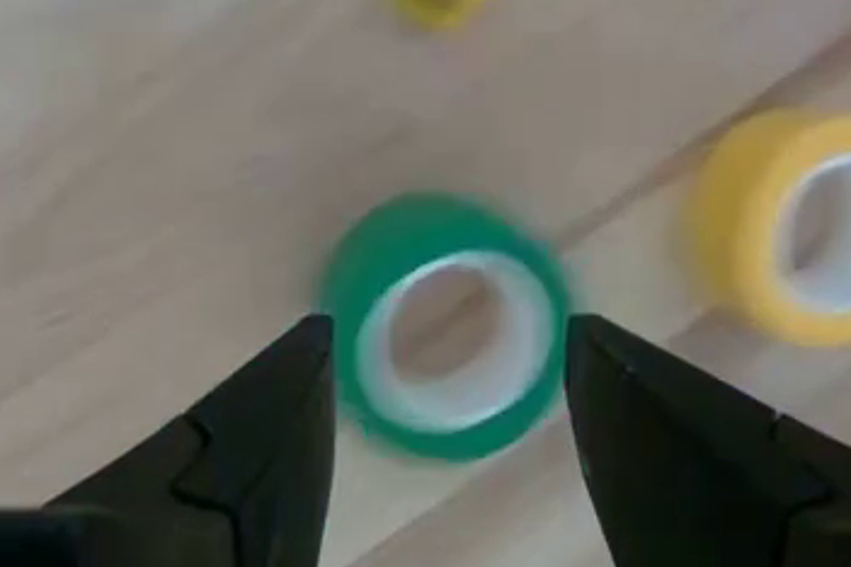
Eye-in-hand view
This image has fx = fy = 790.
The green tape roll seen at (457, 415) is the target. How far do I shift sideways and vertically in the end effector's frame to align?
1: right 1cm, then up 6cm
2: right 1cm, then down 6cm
2: right 1cm, then down 6cm
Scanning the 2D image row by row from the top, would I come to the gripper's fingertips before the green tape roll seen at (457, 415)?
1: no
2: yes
2: yes
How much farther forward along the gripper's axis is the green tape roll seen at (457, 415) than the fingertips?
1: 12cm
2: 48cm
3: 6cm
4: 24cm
3: 6cm
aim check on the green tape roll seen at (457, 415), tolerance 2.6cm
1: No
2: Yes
1: No
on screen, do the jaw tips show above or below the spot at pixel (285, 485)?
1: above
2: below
1: above
